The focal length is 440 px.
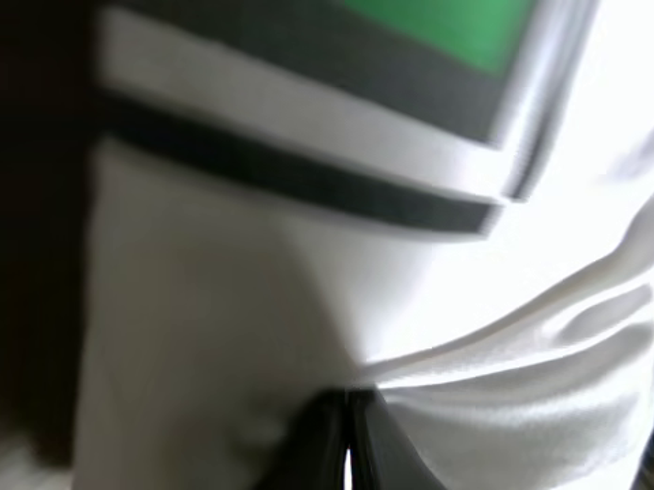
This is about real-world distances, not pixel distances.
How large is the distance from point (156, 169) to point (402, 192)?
5.5cm

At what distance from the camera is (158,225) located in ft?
0.253

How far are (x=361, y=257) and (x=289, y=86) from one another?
0.130 feet

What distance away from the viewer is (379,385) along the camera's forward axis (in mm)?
108

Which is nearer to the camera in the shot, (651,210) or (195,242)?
(195,242)

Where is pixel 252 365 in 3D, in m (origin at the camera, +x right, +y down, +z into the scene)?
(-0.014, 0.024, 0.088)

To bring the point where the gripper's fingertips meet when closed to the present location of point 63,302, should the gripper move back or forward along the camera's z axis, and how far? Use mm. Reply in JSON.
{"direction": "back", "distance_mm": 24}

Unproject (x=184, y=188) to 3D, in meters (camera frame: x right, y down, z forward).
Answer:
(-0.024, -0.010, 0.078)

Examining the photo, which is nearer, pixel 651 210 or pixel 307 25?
pixel 307 25

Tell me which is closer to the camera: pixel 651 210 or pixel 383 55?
pixel 383 55

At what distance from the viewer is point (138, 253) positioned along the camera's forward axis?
7.7cm

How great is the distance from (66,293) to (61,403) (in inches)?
0.77

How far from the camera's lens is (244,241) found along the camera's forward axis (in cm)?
8.4

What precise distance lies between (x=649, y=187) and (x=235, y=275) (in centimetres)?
18.2

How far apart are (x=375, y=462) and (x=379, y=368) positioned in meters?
0.047

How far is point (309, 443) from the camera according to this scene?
0.066 meters

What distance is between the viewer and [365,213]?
99 mm

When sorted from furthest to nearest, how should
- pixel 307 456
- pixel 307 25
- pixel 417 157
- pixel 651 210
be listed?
pixel 651 210 → pixel 417 157 → pixel 307 25 → pixel 307 456

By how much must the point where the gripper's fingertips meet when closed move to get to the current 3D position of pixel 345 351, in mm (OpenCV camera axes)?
(0, -10, 4)

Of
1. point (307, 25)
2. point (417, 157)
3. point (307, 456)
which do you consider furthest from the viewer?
point (417, 157)

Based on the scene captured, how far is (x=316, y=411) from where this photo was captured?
77 mm

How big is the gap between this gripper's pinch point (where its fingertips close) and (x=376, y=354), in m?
0.015

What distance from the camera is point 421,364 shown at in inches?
4.58

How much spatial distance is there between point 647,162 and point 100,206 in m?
0.200

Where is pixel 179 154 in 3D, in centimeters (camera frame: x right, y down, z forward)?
(-2.5, -1.5, 7.6)

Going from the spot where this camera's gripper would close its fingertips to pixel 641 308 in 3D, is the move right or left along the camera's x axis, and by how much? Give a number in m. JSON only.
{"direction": "right", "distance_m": 0.134}

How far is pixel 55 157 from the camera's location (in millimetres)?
65
